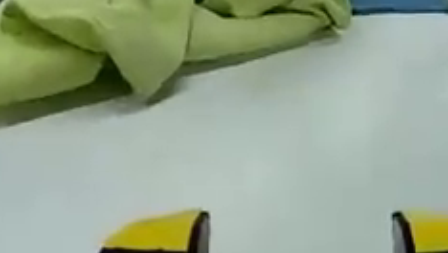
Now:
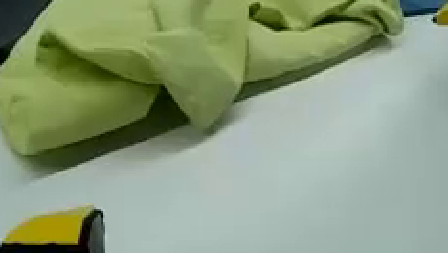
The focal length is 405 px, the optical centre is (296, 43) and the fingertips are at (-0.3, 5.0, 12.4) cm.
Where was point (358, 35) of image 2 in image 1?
[305, 26]
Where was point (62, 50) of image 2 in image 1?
[22, 19]
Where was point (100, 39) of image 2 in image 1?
[55, 9]
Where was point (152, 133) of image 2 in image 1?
[99, 98]
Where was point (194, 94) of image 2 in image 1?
[137, 64]
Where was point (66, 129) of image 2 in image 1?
[20, 88]
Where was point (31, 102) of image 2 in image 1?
out of view
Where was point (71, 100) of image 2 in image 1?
[27, 63]
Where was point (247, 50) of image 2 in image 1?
[191, 30]
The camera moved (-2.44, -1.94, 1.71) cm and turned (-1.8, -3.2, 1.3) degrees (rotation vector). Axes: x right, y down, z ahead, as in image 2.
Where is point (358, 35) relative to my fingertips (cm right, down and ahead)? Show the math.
Match in image 1: (305, 26)
Lens distortion: small
With the camera's turn undone = (305, 26) rotated by (1.8, 3.2, -1.3) degrees = (327, 13)
Parallax in x = 327 - 358 = -31 px
Pixels from centre = 327 - 296 = 31 px
Depth = (focal length * move right - pixels from centre * move ahead) / parallax = (405 * (-2.44) - 31 * 1.71) / (-31) = (-988.2 - 53.01) / (-31) = -1041.21 / (-31) = 33.6 cm
Right of the camera = (x - centre x) * depth / focal length = (358 - 296) * 33.6 / 405 = 5.1 cm
Down from the camera = (y - centre y) * depth / focal length = (35 - 43) * 33.6 / 405 = -0.7 cm
Offset = (right, down, depth) - fingertips = (5.1, -0.7, 33.6) - (-0.3, 5.0, 12.4) = (5.4, -5.7, 21.2) cm
Between the fingers? no
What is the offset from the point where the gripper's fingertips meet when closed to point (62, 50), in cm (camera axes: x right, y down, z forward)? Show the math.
Match in image 1: (22, 19)
Lens distortion: too large to triangulate
Estimated depth: about 17.5 cm
Right of the camera: about -11.5 cm
Down from the camera: about 0.4 cm
Offset = (right, down, depth) - fingertips = (-11.5, 0.4, 17.5) - (-0.3, 5.0, 12.4) = (-11.2, -4.6, 5.1) cm
Between the fingers? no
